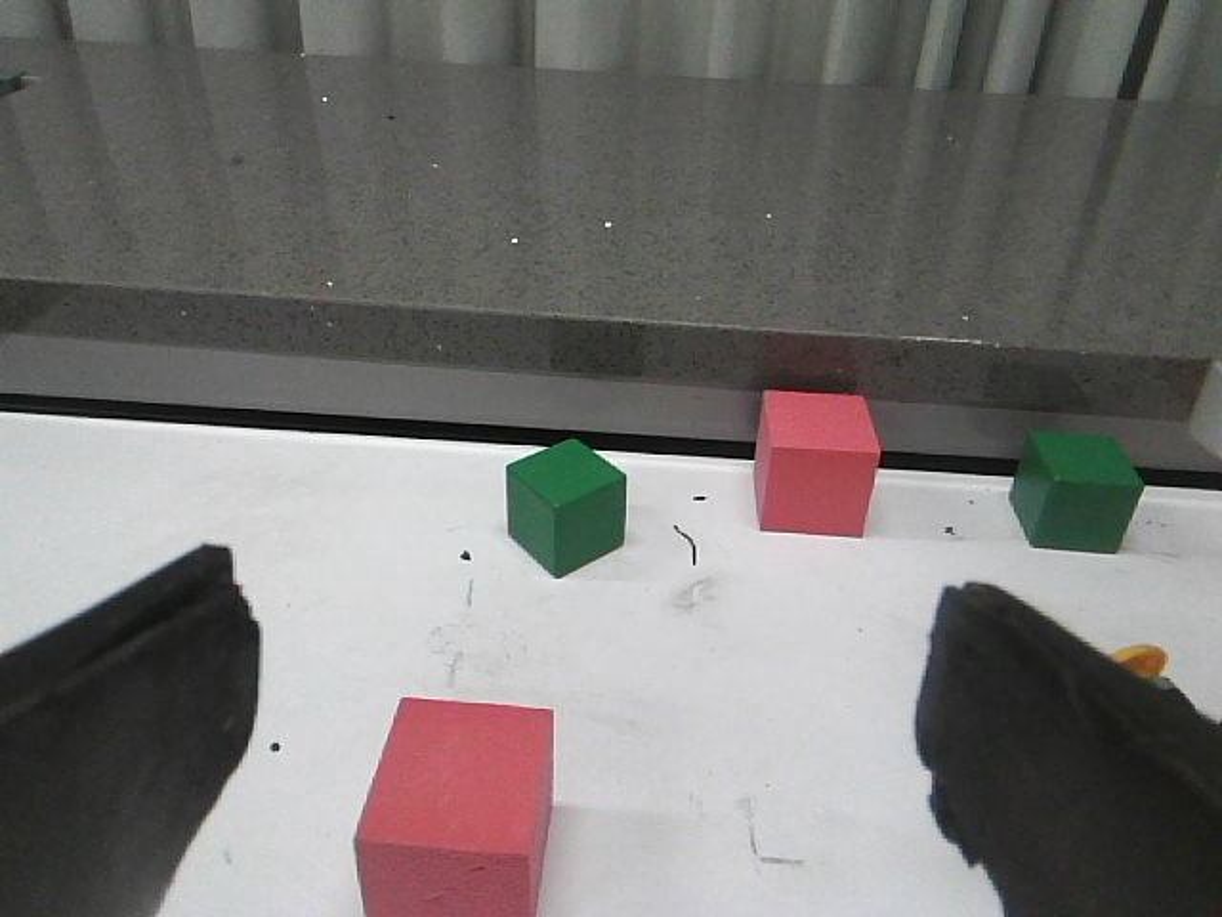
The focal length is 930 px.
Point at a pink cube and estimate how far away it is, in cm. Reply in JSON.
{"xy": [816, 447], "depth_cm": 50.7}
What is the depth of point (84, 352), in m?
0.596
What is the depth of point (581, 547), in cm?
49.9
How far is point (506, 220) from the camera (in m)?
0.680
